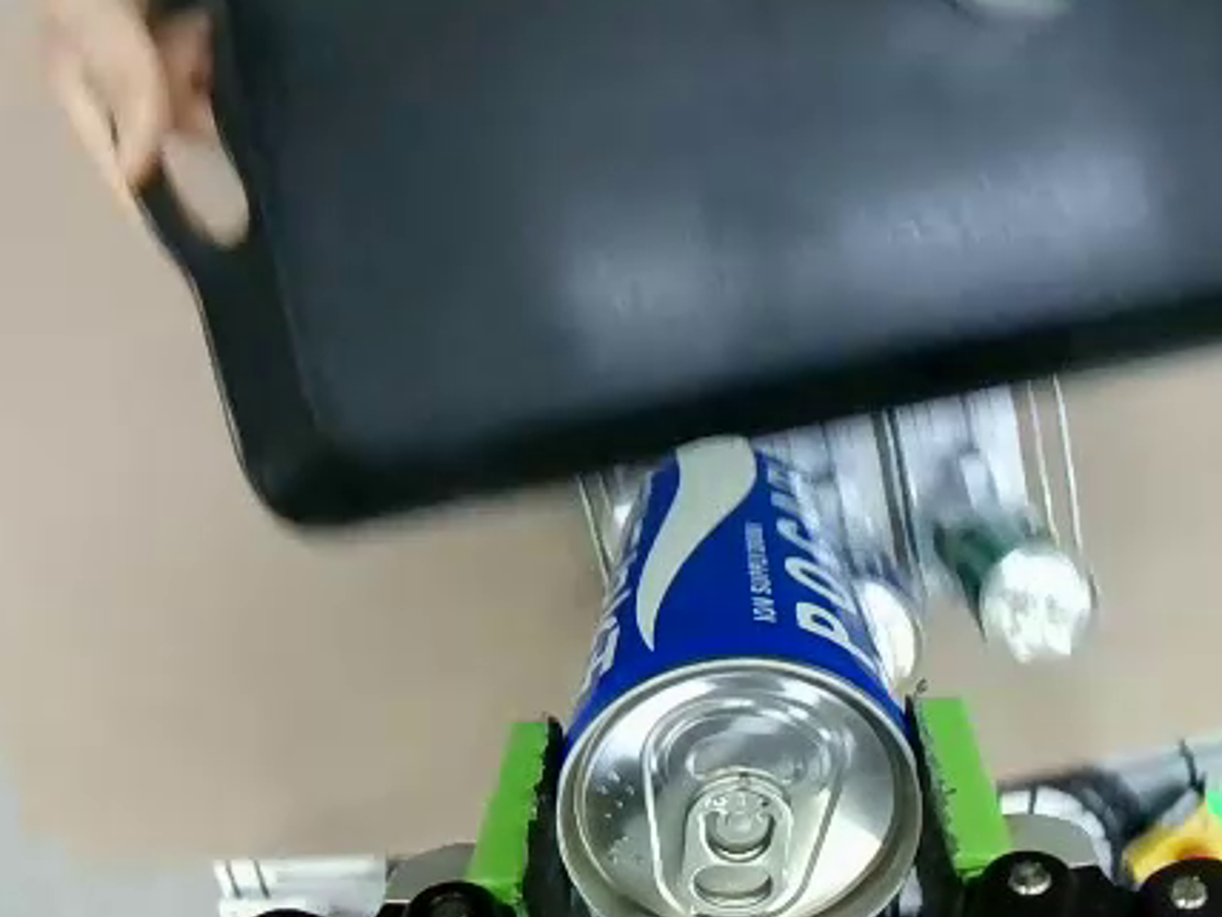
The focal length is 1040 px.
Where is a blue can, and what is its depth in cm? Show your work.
Pixel: (738, 787)
Endpoints: (581, 701), (897, 701)
Size in the image = 897 - 581 = 316 px
True size ~ 4.2 cm
Depth = focal length * true size / size in the image = 1040 * 4.2 / 316 = 13.8 cm
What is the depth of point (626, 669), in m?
0.14
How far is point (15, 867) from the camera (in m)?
1.12
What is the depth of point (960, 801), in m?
0.12
